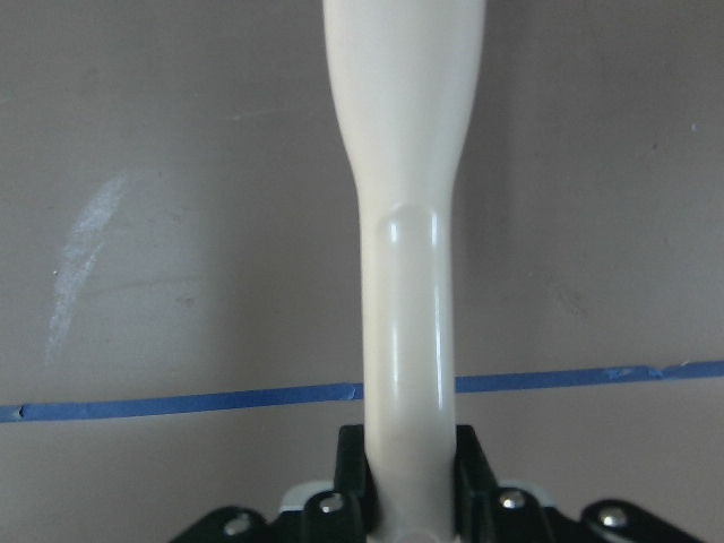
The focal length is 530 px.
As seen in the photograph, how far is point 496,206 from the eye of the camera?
0.281 meters

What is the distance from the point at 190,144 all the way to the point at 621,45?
222mm

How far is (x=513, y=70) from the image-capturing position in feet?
0.874

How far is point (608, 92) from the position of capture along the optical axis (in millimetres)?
272

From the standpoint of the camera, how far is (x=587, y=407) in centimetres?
30.8

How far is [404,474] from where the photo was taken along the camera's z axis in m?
0.136

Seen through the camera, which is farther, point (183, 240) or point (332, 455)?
point (332, 455)

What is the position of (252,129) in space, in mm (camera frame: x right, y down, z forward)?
(-59, -70, 262)

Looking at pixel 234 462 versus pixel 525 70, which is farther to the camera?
pixel 234 462

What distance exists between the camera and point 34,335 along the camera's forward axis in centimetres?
27.7

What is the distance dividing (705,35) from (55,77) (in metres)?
0.322

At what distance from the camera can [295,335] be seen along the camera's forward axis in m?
0.288

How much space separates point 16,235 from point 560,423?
311 millimetres

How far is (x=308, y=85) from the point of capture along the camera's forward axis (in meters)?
0.260

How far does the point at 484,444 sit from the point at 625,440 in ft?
0.279

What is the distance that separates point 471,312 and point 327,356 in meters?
0.083

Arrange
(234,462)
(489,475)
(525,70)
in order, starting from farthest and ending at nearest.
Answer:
(234,462)
(525,70)
(489,475)

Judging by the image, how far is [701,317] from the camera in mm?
303

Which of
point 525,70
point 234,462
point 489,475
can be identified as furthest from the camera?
point 234,462

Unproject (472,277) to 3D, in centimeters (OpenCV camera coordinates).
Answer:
(5.5, 0.4, 28.8)

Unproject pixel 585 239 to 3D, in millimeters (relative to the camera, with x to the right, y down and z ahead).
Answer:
(117, -17, 289)

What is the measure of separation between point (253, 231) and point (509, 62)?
0.508 ft

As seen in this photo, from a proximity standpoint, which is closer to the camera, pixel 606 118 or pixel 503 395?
pixel 606 118
